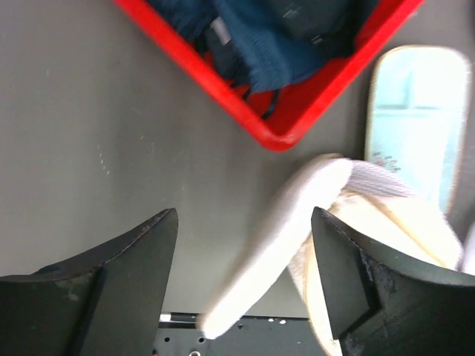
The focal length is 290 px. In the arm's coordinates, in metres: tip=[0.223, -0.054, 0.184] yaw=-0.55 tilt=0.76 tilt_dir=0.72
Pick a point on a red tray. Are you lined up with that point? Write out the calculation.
Red tray: at (302, 101)
Spot straight below the gripper: (202, 173)
Error right in the image ≈ 0.086 m
Error up in the image ≈ 0.070 m
Image right, in the arm's axes = (cos(yaw), sin(yaw)) = (cos(-0.55), sin(-0.55)) = (0.853, -0.523)
Image up, in the arm's axes = (-sin(yaw), cos(yaw)) = (0.523, 0.853)
Move = error right × image right + error up × image up = 0.086 × (0.853, -0.523) + 0.070 × (0.523, 0.853) = (0.110, 0.015) m
Goal = tip + move = (0.223, -0.054) + (0.110, 0.015) = (0.333, -0.039) m
Distance to move = √(0.110² + 0.015²) = 0.111 m
Lined up (within 0.02 m)? 0.111 ≥ 0.02, so no
